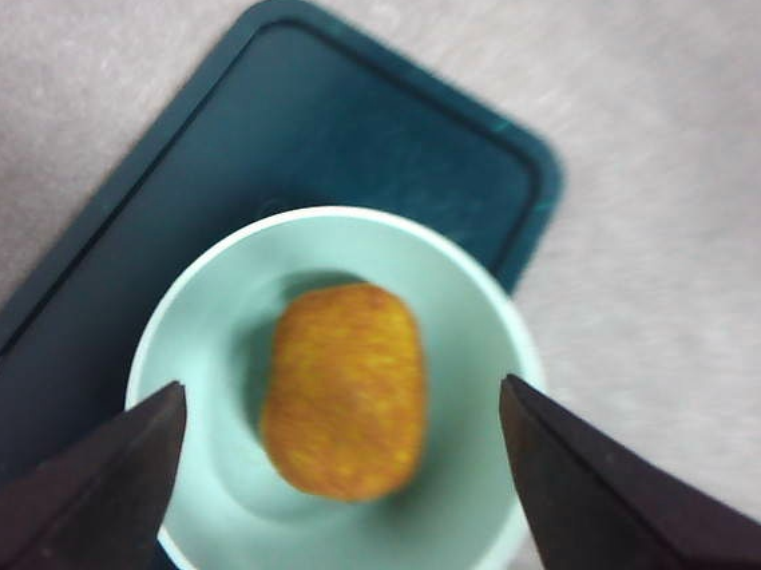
- the golden fruit camera depth (millimetres): 189
- camera depth of the mint-green bowl (millimetres): 211
- breadth of the golden fruit (millimetres): 52
